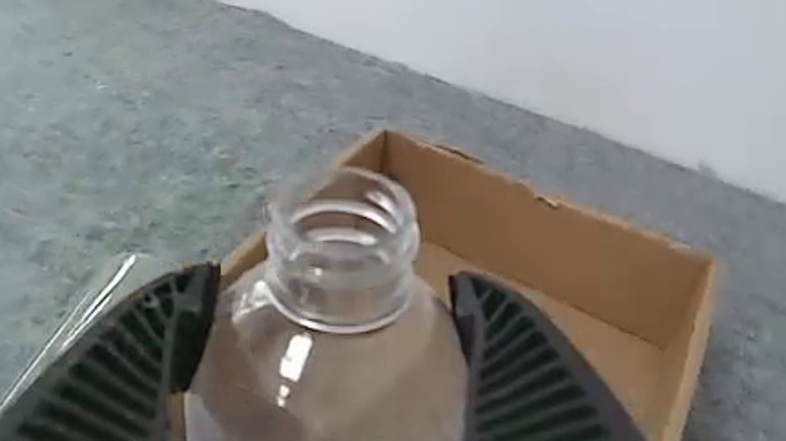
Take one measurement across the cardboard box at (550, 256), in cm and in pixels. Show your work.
Actual span ≈ 16.7 cm
Edges: (385, 131), (697, 368)
Span in the image = √((697 − 385)² + (368 − 131)²) = 392 px
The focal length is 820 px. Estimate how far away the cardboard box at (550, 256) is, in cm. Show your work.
Depth = focal length × actual span ÷ span in the image = 820 × 16.7 ÷ 392 = 34.9 cm
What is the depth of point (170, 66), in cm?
53.0
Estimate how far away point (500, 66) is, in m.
0.540
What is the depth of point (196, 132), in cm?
46.7
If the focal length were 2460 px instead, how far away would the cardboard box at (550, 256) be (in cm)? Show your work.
Depth = focal length × actual span ÷ span in the image = 2460 × 16.7 ÷ 392 = 104.8 cm
